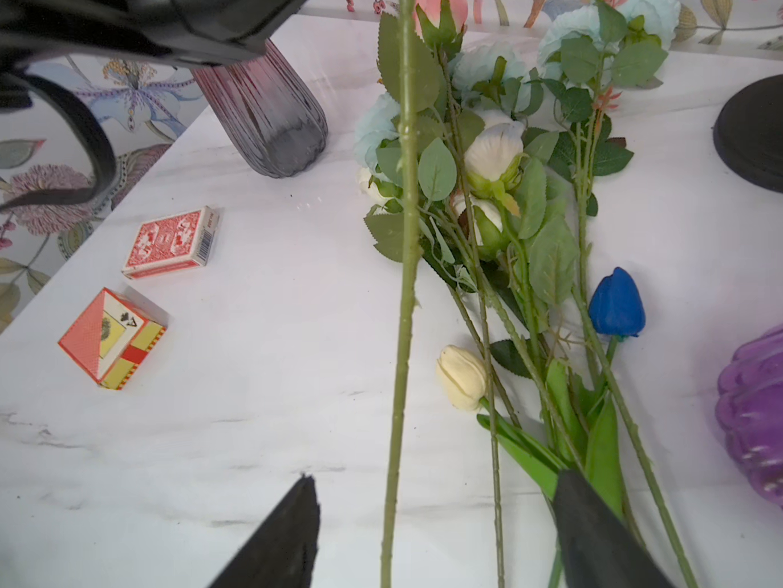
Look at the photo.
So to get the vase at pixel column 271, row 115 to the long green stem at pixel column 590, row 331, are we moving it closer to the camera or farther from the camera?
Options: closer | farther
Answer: closer
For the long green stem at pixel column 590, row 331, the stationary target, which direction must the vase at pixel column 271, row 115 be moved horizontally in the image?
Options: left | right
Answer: right
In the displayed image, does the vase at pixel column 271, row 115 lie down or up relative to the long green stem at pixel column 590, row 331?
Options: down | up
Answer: up
